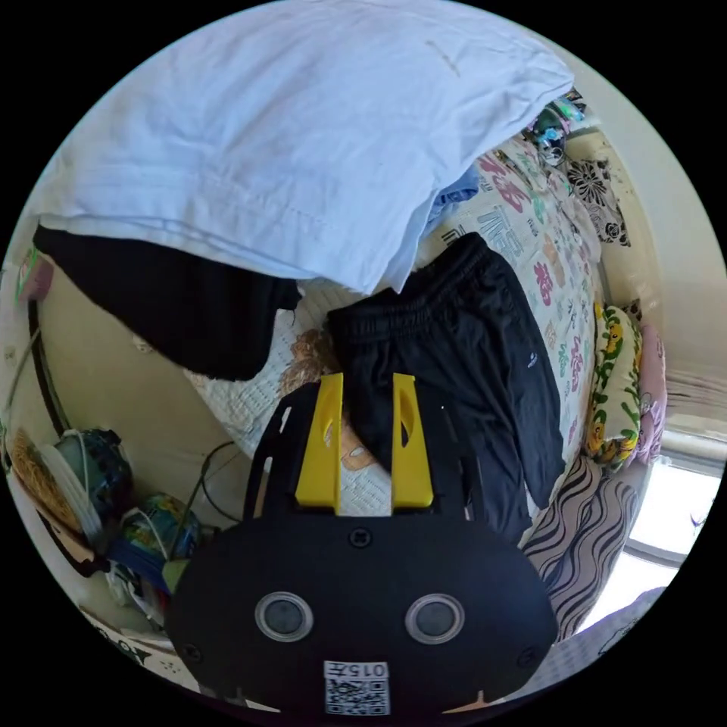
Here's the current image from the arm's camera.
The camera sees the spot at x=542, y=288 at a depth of 45.7cm.
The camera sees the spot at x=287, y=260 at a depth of 7.8cm.
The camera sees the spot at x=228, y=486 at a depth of 69.6cm.
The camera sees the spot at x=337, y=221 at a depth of 7.7cm.
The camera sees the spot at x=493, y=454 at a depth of 38.1cm.
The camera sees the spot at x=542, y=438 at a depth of 46.8cm.
